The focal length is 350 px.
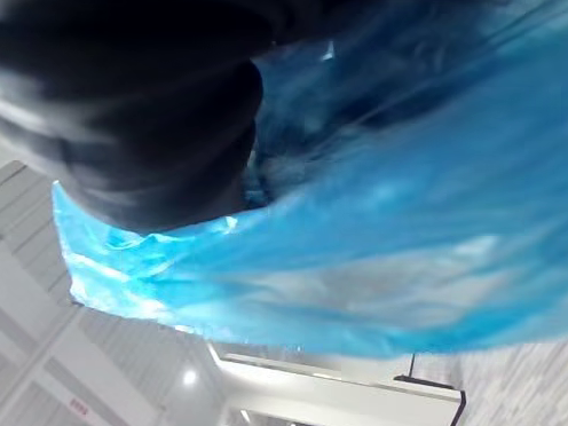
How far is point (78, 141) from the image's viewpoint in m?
0.06

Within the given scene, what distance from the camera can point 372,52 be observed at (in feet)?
0.27

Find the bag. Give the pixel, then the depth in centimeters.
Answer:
(455,205), 8.5 centimeters

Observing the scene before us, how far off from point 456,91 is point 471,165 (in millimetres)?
19

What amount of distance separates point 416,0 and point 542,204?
7.6cm

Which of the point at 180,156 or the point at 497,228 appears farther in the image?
the point at 497,228

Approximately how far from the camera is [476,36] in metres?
0.08

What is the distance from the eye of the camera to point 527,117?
109 millimetres

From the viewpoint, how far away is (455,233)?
102mm

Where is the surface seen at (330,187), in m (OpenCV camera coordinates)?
(0.012, -0.007, 0.088)

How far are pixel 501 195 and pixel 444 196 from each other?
0.04 metres

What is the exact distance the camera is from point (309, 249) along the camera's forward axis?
3.71 inches

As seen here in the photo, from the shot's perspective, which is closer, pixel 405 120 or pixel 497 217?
pixel 405 120

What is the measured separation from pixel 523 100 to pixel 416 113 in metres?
0.05

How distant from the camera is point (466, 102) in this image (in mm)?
84

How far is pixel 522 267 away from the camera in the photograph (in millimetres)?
115

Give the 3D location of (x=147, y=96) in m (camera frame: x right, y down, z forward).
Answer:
(-0.021, -0.018, 0.055)
